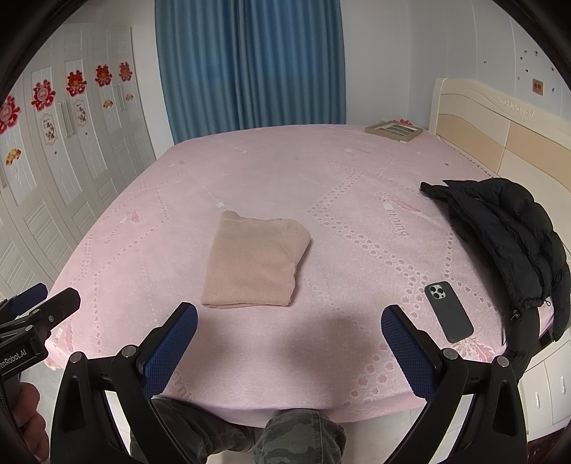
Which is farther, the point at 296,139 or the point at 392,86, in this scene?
the point at 392,86

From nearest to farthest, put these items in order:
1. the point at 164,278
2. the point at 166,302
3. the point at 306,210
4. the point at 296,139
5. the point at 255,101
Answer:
the point at 166,302 → the point at 164,278 → the point at 306,210 → the point at 296,139 → the point at 255,101

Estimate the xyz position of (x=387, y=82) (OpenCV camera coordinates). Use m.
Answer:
(1.011, -1.662, 1.661)

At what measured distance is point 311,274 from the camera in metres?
0.460

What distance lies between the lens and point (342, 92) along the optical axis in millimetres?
1743

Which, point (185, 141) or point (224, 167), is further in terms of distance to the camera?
point (185, 141)

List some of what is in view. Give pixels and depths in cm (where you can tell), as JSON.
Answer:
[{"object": "pink bed cover", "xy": [357, 200], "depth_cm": 67.2}, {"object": "dark phone", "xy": [449, 311], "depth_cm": 34.4}, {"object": "flat box", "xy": [394, 130]}, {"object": "headboard", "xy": [500, 125]}, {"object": "black puffer jacket", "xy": [507, 232]}, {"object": "small beige ribbed knit garment", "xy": [255, 259], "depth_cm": 43.2}]

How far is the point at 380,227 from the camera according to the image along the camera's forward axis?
0.570 m

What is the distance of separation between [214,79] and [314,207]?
1967mm

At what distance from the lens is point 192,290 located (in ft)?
1.452

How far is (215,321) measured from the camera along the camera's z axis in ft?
1.248

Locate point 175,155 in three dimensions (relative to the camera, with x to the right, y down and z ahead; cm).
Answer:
(-76.1, -58.5, 124.8)

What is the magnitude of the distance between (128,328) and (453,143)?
2.021 meters

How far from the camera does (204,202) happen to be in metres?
0.726

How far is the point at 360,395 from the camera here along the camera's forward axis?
26.8 cm

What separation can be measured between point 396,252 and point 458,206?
0.244 m

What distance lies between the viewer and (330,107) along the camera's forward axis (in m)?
1.873

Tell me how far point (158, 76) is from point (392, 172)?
2.486 meters
